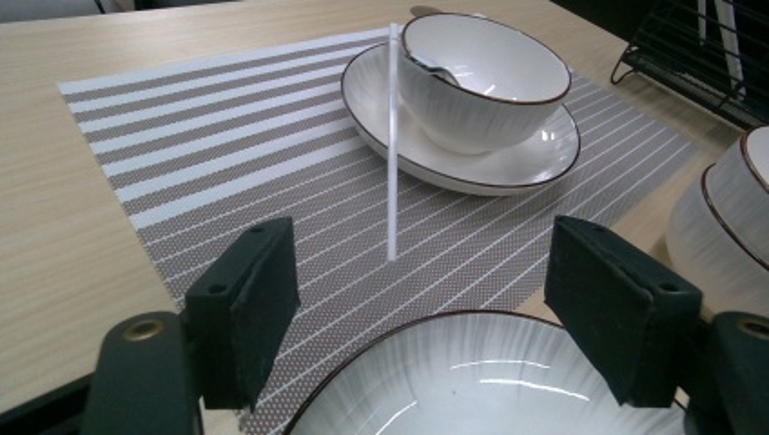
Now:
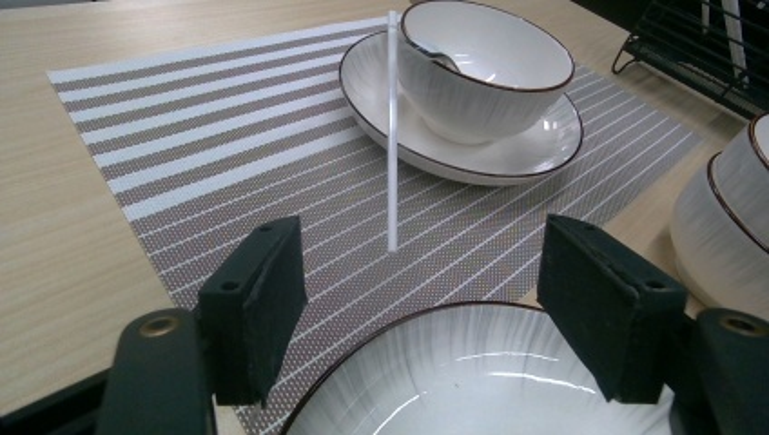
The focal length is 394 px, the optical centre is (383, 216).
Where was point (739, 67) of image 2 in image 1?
[735, 79]
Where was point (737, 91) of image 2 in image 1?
[733, 102]
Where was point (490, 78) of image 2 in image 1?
[488, 90]
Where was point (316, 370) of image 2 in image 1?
[316, 376]
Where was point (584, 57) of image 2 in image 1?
[583, 67]
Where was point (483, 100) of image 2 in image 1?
[481, 112]
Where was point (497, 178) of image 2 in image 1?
[496, 188]
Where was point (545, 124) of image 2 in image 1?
[543, 134]
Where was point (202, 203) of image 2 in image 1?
[206, 212]
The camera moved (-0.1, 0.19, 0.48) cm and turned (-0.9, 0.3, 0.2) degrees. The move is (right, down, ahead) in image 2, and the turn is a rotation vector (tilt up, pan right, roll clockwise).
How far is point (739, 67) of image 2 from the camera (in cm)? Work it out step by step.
In image 1: (735, 79)
Lens distortion: small
With the camera's turn undone = (735, 79) rotated by (0.9, -0.3, -0.2) degrees = (733, 71)
Disparity in x = 733 - 739 = -6 px, too small to triangulate
Depth by eye ~ 39.1 cm
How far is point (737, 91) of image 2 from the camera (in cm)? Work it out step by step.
In image 1: (733, 102)
Lens distortion: small
With the camera's turn undone = (733, 102) rotated by (0.9, -0.3, -0.2) degrees = (731, 95)
Disparity in x = 731 - 737 = -6 px, too small to triangulate
Depth by eye ~ 40.6 cm
